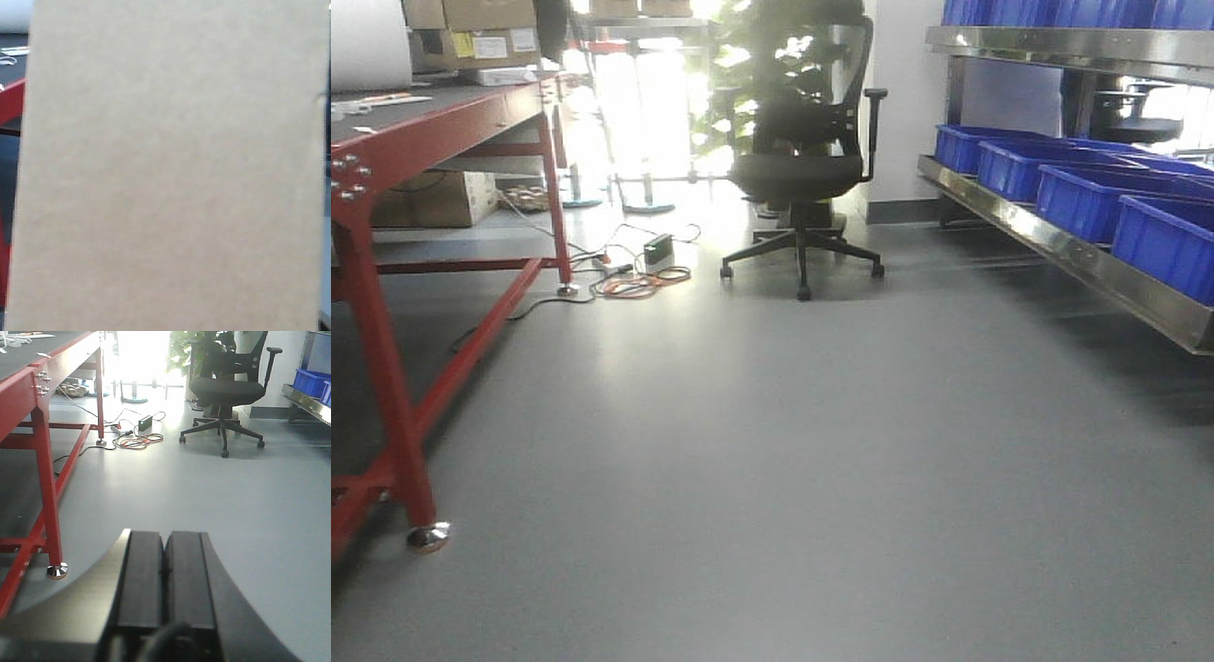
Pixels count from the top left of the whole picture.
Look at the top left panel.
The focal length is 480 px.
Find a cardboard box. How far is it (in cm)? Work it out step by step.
Pixel: (163, 227)
Edges: (13, 219), (322, 232)
Span in the image = √((322 - 13)² + (232 - 219)²) = 309 px
True span ≈ 5.0 cm
Depth = focal length × true span / span in the image = 480 × 5.0 / 309 = 7.8 cm
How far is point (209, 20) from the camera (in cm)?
7.6
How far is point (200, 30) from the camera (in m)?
0.076
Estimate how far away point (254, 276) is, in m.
0.078
